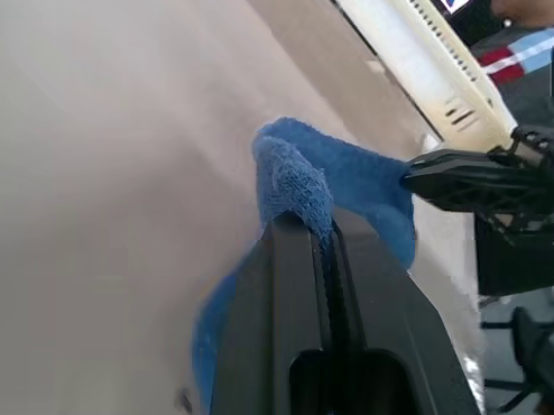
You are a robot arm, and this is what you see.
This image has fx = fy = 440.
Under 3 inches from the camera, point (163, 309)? no
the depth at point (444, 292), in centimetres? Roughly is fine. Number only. 36
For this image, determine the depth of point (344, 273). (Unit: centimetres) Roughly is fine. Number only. 7
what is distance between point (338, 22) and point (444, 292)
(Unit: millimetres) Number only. 383
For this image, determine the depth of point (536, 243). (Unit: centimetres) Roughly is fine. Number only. 24
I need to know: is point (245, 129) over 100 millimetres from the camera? yes
